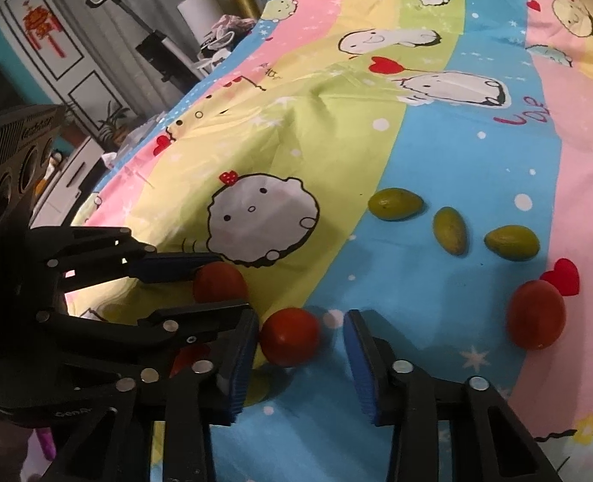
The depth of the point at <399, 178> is 159 millimeters.
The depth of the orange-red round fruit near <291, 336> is 111 millimeters.
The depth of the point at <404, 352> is 109 millimeters.
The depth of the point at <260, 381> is 112 millimeters.
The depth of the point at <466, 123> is 140 millimeters.
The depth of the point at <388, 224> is 151 millimeters.
